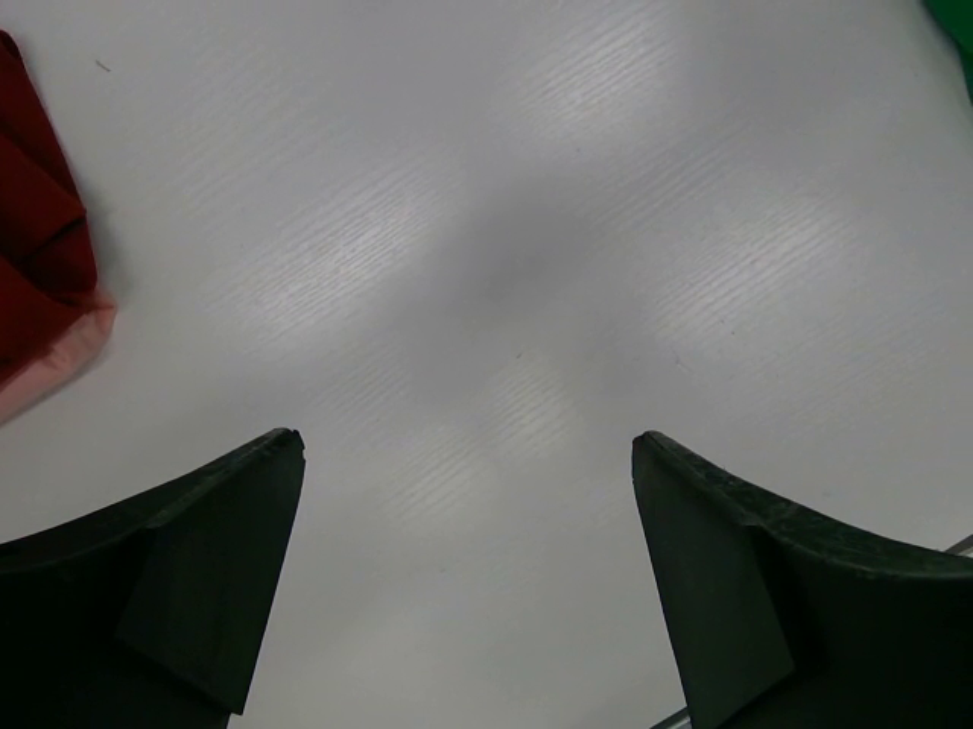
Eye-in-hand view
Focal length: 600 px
- Side offset from my fingertips to the red cloth @ (49, 277)? Answer in meters.
- 0.182 meters to the left
- tcp to the red cloth @ (49, 277) along the approach axis, how far
Answer in meters.
- Approx. 0.109 meters
